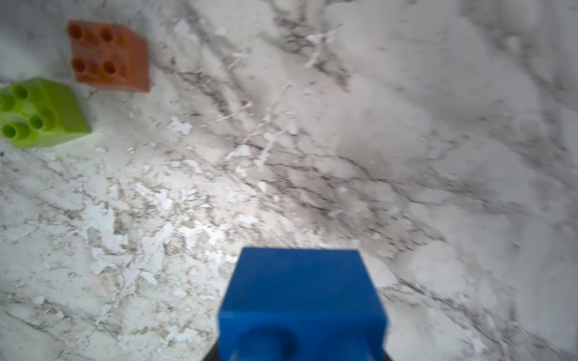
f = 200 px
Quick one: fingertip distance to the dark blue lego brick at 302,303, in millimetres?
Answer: Around 41 mm to the dark blue lego brick at 302,303.
